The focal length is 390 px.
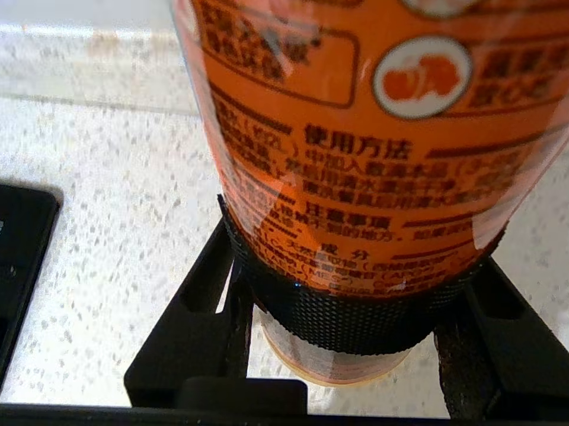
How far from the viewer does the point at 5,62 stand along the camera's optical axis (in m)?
0.210

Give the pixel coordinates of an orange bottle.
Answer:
(360, 154)

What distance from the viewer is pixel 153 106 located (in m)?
0.213

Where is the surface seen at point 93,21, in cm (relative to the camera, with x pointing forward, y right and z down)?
(19.3, -9.4, -9.5)

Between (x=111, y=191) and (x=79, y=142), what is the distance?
3.9cm

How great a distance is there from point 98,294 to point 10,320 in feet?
0.157

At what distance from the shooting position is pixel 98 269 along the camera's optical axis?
19.3 centimetres

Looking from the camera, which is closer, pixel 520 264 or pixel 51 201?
pixel 520 264

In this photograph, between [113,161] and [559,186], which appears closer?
[559,186]

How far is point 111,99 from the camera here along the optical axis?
216 mm

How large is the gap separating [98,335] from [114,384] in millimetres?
24

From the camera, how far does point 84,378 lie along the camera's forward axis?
0.179m

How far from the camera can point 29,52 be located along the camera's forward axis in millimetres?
201

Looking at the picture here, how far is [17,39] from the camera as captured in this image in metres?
0.198

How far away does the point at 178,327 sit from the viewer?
84 millimetres

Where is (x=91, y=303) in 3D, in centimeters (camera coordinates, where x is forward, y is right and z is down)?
(18.9, -9.3, 4.4)

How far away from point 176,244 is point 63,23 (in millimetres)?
122
